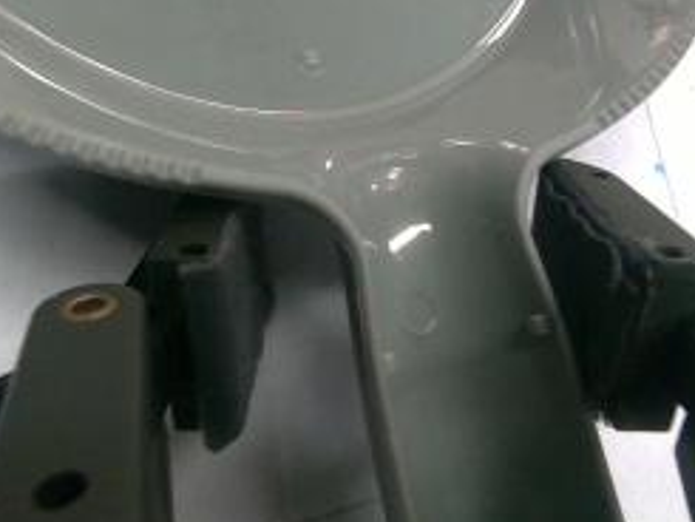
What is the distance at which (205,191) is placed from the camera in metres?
0.080

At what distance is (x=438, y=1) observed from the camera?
12.0cm

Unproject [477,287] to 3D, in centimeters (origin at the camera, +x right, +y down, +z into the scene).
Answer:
(1.9, 0.4, 8.7)

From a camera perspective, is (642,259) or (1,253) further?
(1,253)

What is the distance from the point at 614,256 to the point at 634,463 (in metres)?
0.066

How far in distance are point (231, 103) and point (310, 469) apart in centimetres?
6.3

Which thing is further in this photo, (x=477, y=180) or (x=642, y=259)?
(x=477, y=180)

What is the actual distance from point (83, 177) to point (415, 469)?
0.069 metres

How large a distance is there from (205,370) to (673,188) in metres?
0.116

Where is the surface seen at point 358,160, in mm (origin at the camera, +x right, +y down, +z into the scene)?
(2, -15, 94)

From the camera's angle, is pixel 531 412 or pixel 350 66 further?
pixel 350 66

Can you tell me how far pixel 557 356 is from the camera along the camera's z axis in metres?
0.081

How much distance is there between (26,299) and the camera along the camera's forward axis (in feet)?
0.307

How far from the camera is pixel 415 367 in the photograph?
0.268ft

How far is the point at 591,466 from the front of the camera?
0.074 m

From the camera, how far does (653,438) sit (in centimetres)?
12.2

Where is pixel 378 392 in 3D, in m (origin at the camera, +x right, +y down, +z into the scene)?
(0.004, 0.017, 0.078)

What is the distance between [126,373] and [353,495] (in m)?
0.058

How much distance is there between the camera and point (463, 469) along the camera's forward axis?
0.250 ft

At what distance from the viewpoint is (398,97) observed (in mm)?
113
